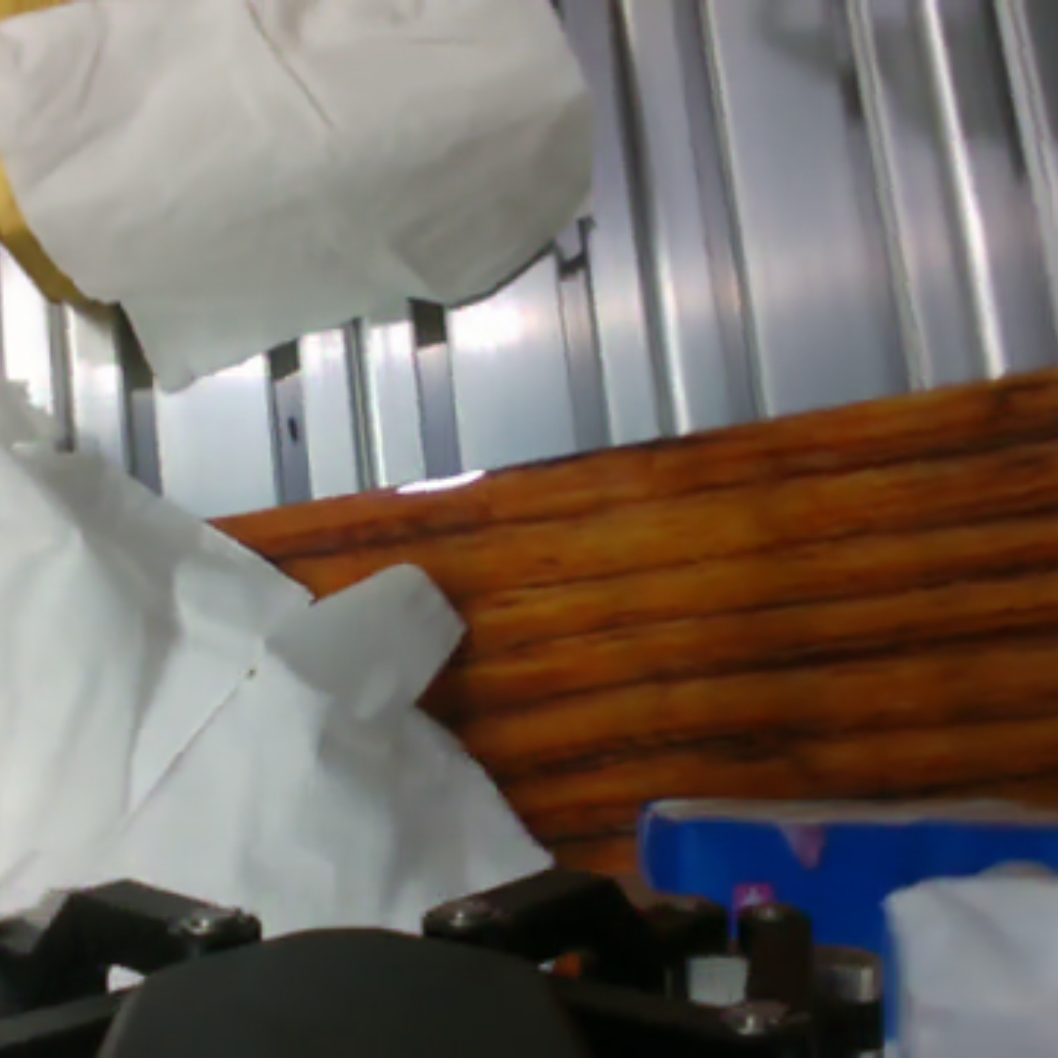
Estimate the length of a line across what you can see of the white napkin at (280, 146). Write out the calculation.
Actual size: about 12.8 cm
Edges: (30, 223), (570, 58)
Size in pixels = sqrt((570 - 30)^2 + (223 - 58)^2) = 565 px
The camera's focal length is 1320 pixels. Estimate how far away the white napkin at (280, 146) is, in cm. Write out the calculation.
Distance from the camera = focal length * actual size / size in pixels = 1320 * 12.8 / 565 = 29.9 cm
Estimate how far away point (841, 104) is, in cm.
35.2
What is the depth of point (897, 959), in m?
0.273
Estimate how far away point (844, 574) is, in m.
0.331
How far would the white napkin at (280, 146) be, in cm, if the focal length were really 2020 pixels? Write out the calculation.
Distance from the camera = focal length * actual size / size in pixels = 2020 * 12.8 / 565 = 45.8 cm
